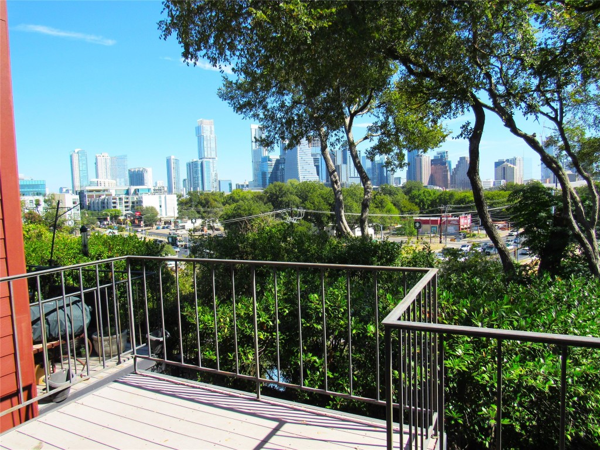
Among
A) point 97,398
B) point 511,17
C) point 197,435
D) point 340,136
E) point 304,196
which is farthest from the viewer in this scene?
point 304,196

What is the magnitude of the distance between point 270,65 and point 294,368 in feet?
19.3

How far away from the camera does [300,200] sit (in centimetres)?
7244

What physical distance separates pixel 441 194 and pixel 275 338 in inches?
2557

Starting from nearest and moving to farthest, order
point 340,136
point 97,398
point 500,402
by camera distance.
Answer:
point 500,402 < point 97,398 < point 340,136

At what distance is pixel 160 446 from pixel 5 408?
157cm

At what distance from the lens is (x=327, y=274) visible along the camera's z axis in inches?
200

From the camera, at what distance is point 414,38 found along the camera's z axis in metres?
7.15

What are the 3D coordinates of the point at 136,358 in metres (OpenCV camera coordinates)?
(-1.51, 1.23, 3.54)

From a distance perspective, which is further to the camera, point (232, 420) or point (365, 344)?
point (365, 344)

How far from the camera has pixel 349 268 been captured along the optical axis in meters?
2.58

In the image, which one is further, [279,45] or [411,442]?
[279,45]

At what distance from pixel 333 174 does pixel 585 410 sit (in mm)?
8645

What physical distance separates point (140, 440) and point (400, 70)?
8.61 meters

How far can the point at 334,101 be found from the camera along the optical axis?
898 centimetres

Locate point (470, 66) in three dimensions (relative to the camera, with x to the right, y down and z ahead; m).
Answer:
(3.06, -2.84, 6.89)

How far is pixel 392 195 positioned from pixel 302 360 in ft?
232

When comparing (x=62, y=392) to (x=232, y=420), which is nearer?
(x=232, y=420)

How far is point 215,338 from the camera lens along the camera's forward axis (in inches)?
125

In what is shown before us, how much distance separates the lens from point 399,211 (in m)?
71.9

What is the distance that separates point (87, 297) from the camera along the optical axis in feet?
19.4

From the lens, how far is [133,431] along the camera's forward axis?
2.51 meters

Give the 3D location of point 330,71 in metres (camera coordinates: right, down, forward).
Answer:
(0.58, -2.96, 7.40)
